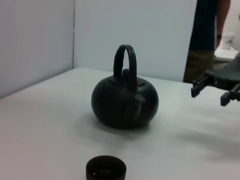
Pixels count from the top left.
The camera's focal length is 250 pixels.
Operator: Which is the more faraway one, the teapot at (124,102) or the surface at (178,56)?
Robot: The surface at (178,56).
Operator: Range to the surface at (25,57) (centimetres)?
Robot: 66.1 cm.
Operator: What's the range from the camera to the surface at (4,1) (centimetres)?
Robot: 56.3 cm.
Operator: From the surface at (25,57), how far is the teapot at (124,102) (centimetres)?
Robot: 35.2 cm.
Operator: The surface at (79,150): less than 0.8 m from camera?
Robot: Yes.
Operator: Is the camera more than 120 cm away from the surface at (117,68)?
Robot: No.
